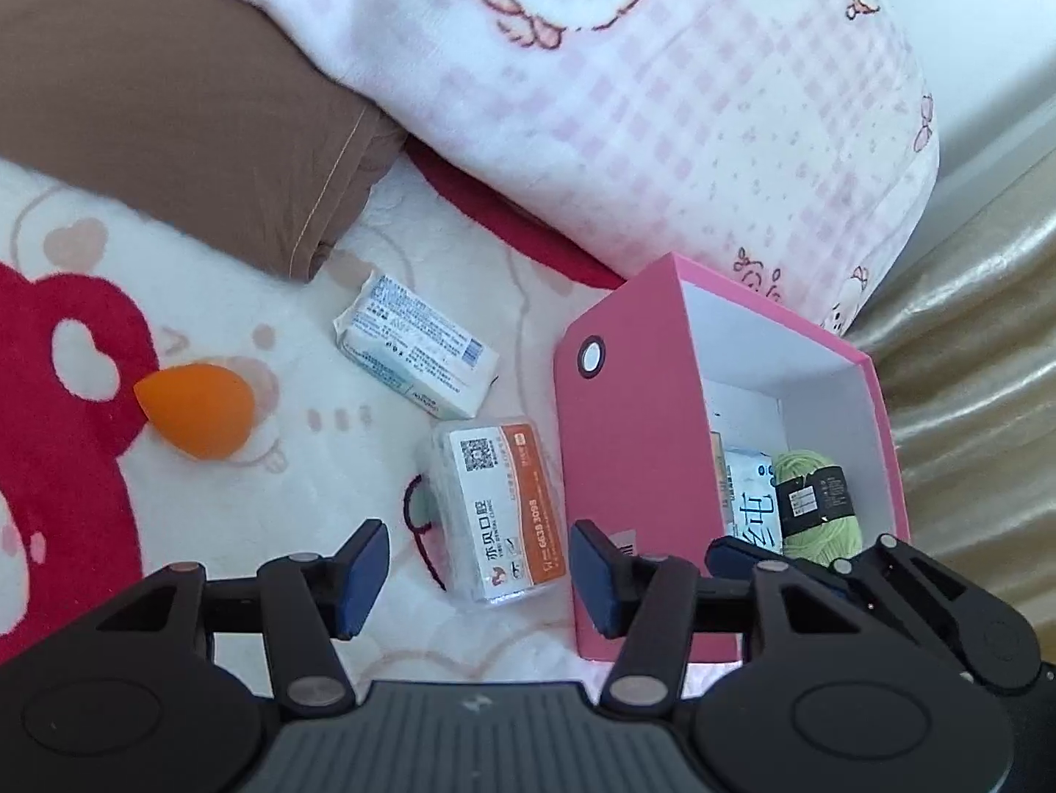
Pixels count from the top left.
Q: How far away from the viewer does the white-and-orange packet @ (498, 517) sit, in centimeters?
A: Approximately 25.1 centimeters
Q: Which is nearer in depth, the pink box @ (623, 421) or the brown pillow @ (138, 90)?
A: The brown pillow
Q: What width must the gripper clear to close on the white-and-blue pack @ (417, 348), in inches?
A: Approximately 1.8 inches
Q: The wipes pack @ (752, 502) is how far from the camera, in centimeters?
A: Approximately 36.8 centimeters
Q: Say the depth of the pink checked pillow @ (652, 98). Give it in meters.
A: Approximately 0.274 meters
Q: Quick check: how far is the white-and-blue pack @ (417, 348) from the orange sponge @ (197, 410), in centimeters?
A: Approximately 11.0 centimeters
